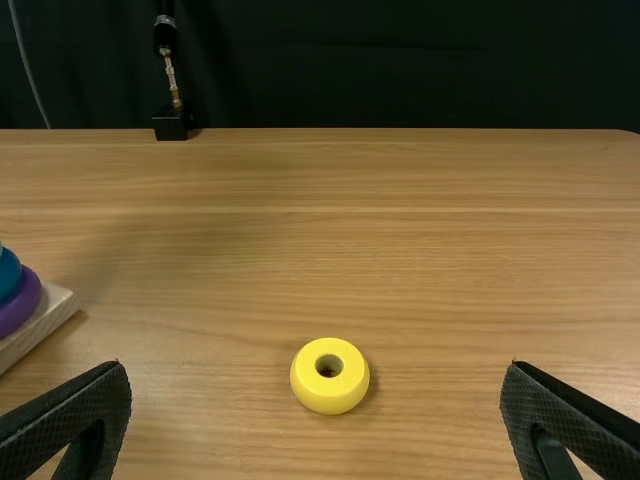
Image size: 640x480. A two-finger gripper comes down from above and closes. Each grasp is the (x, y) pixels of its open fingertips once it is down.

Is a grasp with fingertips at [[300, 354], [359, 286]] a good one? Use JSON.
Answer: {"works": false, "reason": "finger_hits_object"}

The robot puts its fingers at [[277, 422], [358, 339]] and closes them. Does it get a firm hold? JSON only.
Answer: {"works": true}

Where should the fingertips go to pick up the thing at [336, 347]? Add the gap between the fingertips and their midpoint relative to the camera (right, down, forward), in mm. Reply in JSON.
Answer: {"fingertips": [[274, 381], [384, 385]], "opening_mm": 70, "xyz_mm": [10, 90, 247]}

